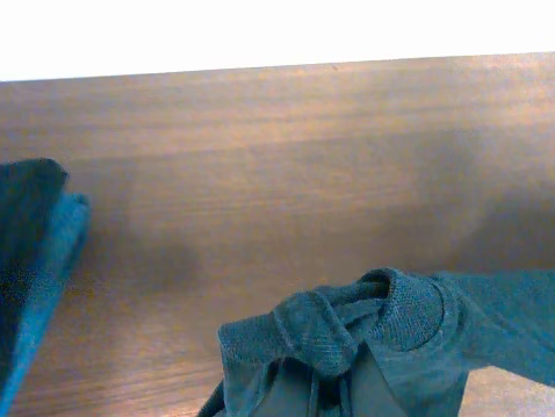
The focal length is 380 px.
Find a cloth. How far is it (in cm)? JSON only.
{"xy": [24, 220], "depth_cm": 31.1}
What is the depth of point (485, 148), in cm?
47.5
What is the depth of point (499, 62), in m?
0.56
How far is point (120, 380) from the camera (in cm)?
32.0
